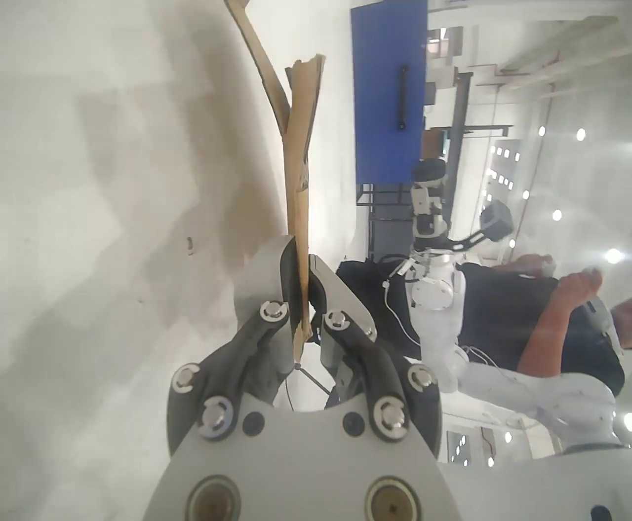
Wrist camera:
From the viewpoint of this photo, point (477, 191) is 201.4 inches away.
Point (63, 388) appears at a camera distance of 3.6 inches.
The range from the camera to point (150, 288) is 4.9 inches.
